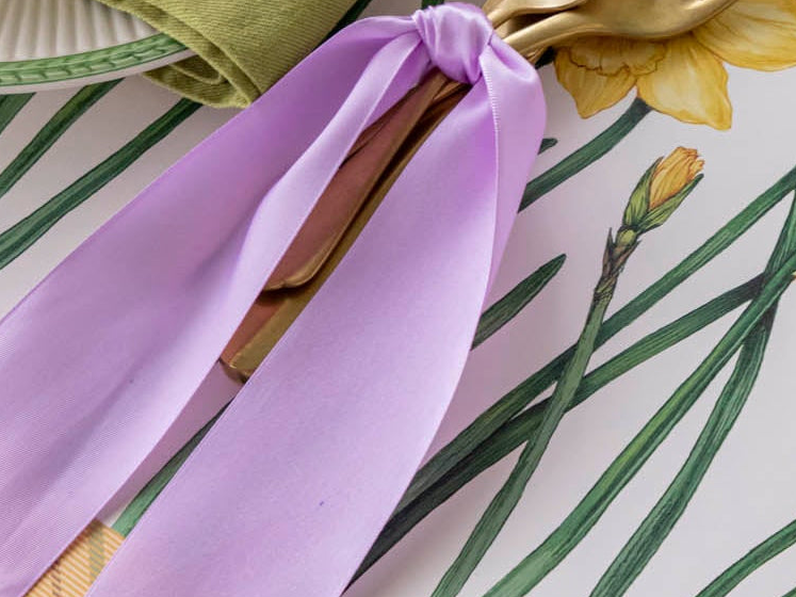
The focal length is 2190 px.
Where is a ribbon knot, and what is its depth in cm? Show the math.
Position in the image: (455, 38)
Endpoints: (434, 6), (480, 79)
Size in the image = sqrt((480 - 434)**2 + (79 - 6)**2) = 86 px
Real size ~ 2.2 cm
Depth = focal length * real size / size in the image = 2190 * 2.2 / 86 = 56.0 cm
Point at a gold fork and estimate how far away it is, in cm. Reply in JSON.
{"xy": [613, 10], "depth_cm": 58.8}
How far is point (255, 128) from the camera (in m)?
0.552
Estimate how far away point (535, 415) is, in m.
0.550
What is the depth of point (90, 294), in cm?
53.9
